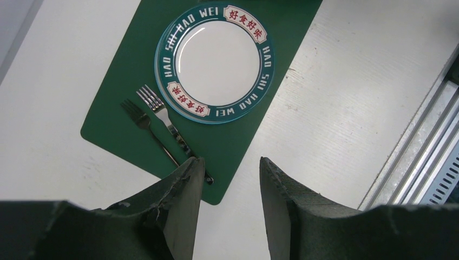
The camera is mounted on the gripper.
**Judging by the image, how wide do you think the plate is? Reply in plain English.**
I'd estimate 20.8 centimeters.

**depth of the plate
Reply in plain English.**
I'd estimate 41.2 centimeters.

